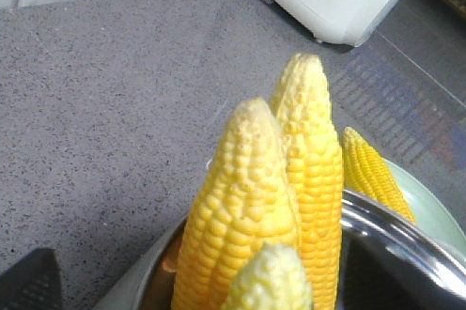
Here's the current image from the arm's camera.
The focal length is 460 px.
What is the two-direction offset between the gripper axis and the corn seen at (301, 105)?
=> Move the gripper 3.9 cm to the right and 2.6 cm up.
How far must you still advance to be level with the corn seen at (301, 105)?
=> Approximately 6.9 cm.
